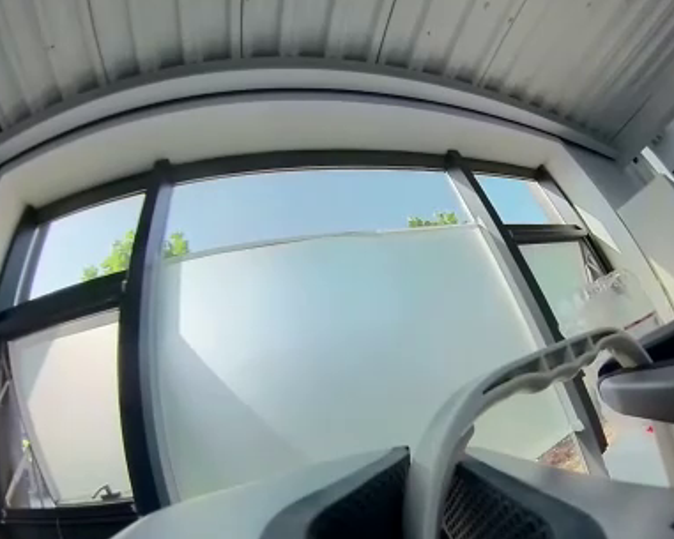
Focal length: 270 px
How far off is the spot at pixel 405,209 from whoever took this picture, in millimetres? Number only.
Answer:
1409
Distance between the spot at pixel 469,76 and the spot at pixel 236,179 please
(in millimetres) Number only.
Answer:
1563
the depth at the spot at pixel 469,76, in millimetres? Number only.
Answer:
1476
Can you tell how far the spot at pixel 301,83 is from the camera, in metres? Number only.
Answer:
1.278
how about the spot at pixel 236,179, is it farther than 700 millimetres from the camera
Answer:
Yes
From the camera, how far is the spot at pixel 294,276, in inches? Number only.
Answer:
44.2
